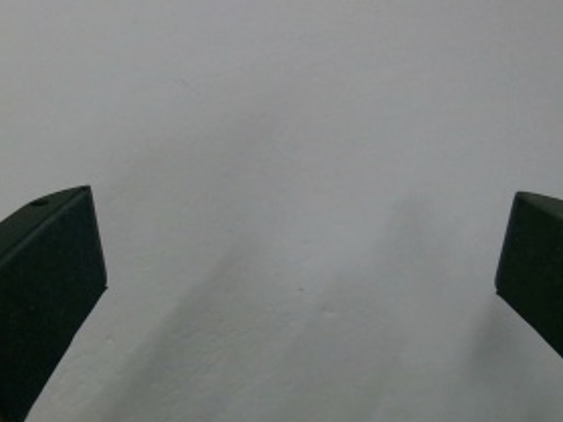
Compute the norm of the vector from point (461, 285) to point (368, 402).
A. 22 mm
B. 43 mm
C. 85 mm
B. 43 mm
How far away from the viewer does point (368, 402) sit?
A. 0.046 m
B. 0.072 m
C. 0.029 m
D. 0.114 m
D. 0.114 m
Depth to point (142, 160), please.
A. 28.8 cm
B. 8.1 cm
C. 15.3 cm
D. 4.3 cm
C. 15.3 cm
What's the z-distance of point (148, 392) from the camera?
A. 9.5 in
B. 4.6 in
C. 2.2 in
B. 4.6 in
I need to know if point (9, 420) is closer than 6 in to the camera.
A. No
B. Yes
B. Yes
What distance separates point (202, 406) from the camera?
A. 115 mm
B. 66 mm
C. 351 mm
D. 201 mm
A. 115 mm
